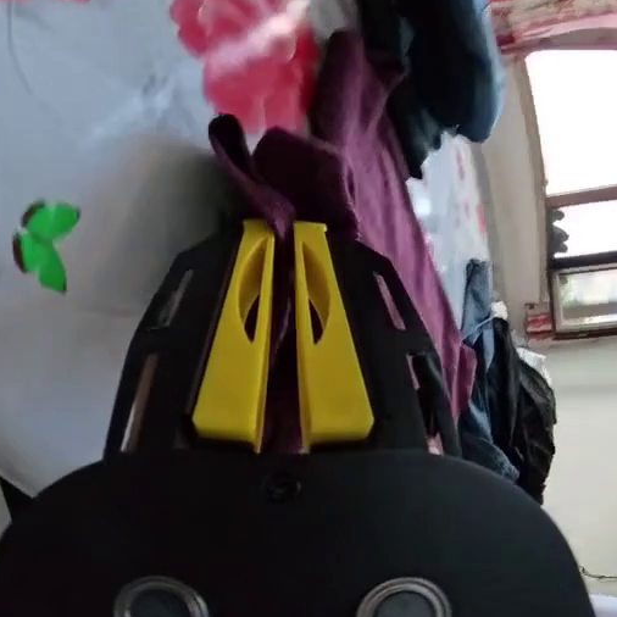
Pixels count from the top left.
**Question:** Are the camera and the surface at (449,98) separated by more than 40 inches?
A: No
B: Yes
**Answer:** A

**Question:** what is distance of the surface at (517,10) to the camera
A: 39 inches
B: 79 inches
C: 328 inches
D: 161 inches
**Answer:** A

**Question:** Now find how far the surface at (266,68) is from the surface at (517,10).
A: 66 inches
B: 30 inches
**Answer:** A

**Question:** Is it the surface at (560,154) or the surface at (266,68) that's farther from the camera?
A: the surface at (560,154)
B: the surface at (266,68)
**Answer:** A

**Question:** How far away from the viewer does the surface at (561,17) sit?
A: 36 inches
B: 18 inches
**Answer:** A

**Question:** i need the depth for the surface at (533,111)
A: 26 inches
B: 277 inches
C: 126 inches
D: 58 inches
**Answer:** D

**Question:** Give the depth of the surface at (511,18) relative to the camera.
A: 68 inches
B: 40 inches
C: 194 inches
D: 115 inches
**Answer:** B

